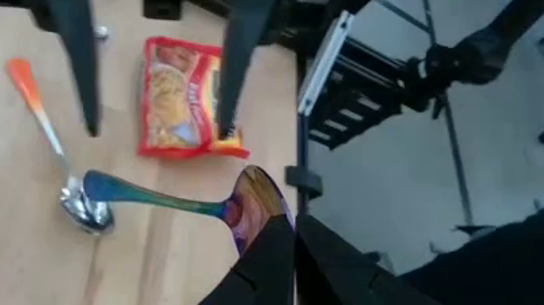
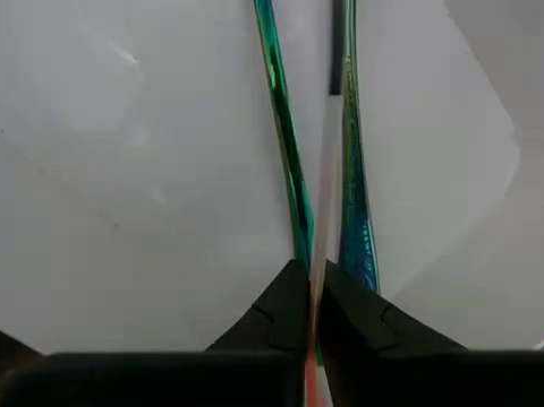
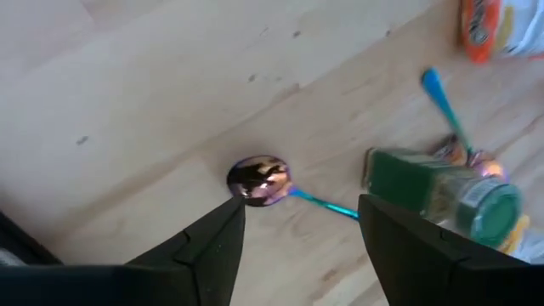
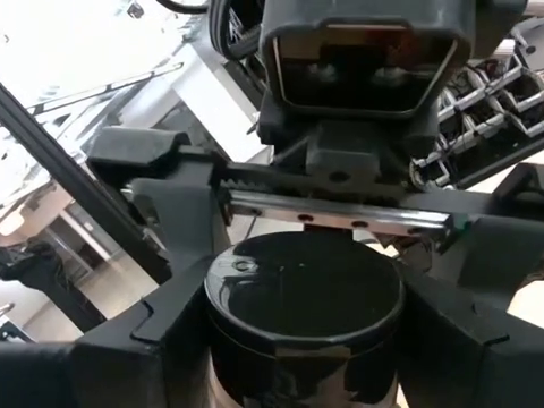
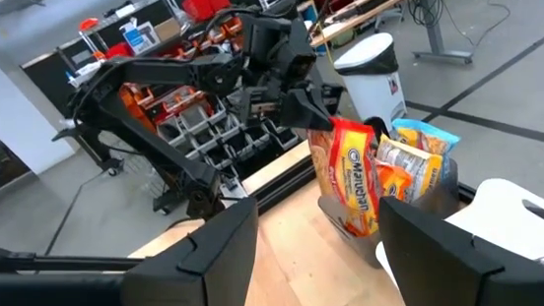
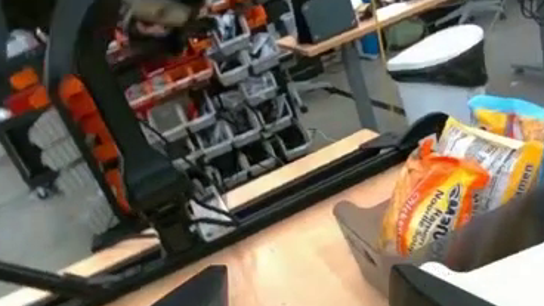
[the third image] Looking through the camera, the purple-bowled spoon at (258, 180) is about 8 inches away.
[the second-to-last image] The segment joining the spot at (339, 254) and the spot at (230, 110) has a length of 73 inches.
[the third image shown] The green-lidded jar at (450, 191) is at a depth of 7 inches.
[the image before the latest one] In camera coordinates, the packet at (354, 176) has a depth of 17 inches.
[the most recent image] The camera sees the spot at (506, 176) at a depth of 17 inches.
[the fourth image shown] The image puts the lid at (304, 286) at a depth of 3 inches.
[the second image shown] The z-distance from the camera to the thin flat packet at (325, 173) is 5 inches.
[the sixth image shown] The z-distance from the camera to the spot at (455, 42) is 86 inches.
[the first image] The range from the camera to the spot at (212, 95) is 19 inches.
